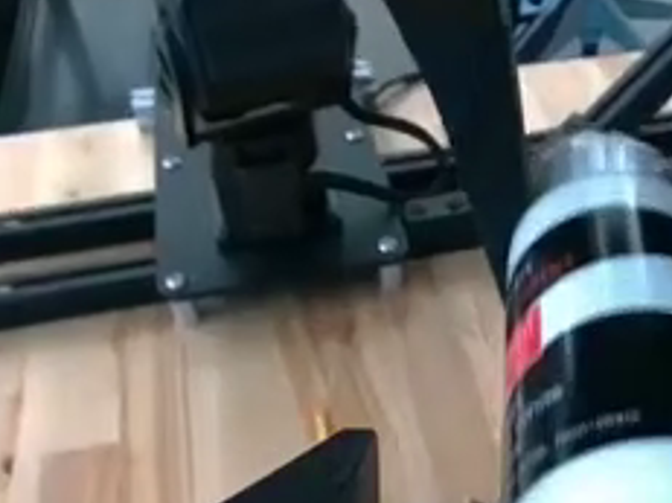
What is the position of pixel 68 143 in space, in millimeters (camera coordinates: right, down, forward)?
(-170, -68, 670)

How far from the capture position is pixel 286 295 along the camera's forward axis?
0.530 meters

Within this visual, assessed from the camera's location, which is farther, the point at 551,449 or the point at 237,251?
the point at 237,251

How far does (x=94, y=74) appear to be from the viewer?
8.209 ft

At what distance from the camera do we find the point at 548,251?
0.132 meters

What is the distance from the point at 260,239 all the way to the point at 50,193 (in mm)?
168

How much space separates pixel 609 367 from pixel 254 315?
1.389ft

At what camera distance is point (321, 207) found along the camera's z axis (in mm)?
524

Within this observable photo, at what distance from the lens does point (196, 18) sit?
1.369ft

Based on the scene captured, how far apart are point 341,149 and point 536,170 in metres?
0.394

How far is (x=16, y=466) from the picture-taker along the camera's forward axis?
45.5cm

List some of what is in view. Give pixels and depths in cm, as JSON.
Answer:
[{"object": "black-and-white bottle", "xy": [632, 440], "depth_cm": 9.3}]

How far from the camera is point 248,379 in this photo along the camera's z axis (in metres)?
0.482

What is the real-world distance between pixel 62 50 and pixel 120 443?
2.334 metres

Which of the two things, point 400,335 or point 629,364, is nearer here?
point 629,364

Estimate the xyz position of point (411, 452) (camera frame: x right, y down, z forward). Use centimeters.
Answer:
(3.5, 9.2, 43.0)

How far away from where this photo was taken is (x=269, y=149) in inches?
19.01

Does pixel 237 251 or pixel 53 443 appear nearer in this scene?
pixel 53 443
